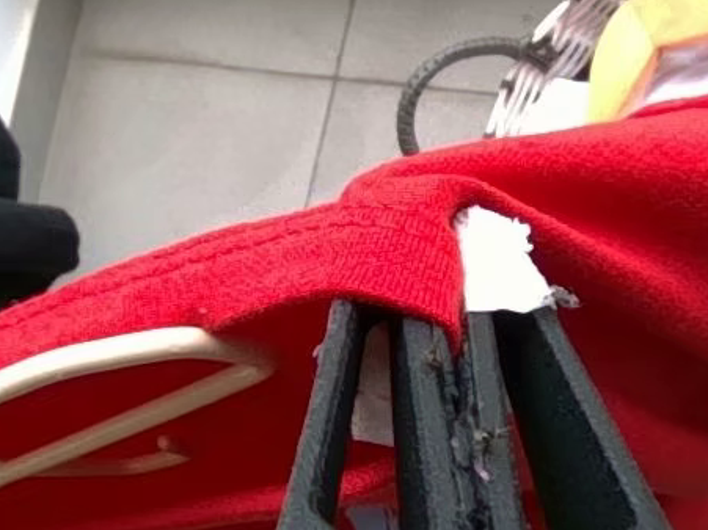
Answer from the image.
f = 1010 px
Input: Depth comparison between the point at x=573, y=39 and the point at x=354, y=140: which is farther?
Output: The point at x=354, y=140.
Input: Checking: how far is the point at x=101, y=204 from my camera right now?
Output: 157 cm.
Input: distance from the point at x=156, y=123 to the point at x=354, y=140?
Output: 40 cm.
Input: what is distance of the point at x=98, y=46 to the camera
Output: 162 cm.
Input: Please tell me the depth of the point at x=138, y=94 as seen from the camera.
Output: 153 cm.
